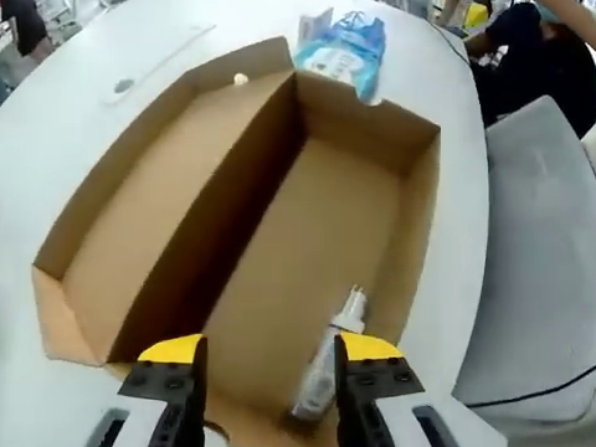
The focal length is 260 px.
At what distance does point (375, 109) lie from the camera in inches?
8.95

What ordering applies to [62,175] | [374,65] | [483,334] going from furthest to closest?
[374,65] → [62,175] → [483,334]

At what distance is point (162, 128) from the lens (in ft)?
0.888

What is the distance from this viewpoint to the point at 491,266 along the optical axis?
0.290m

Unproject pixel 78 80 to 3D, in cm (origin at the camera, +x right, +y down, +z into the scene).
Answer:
(-45.4, -30.8, 34.3)

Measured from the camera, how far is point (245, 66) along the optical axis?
0.808ft

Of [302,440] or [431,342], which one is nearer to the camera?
[302,440]

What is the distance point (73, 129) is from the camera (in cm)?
28.7

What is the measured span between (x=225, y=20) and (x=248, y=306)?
0.576 meters

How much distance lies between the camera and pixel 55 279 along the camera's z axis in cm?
17.5

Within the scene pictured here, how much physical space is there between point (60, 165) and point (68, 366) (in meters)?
0.282

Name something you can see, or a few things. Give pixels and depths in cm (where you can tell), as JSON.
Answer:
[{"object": "small white tube", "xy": [327, 359], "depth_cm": 18.1}, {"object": "brown cardboard shoe box", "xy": [239, 237], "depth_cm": 24.0}, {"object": "grey chair", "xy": [540, 260]}]

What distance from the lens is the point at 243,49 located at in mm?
230

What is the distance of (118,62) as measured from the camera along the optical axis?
36.4 centimetres

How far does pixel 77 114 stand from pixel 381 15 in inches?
29.54

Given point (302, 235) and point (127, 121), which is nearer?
point (302, 235)

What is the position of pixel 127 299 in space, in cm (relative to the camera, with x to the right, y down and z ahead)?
(-10.3, 4.8, 13.1)

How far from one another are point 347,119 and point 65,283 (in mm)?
338
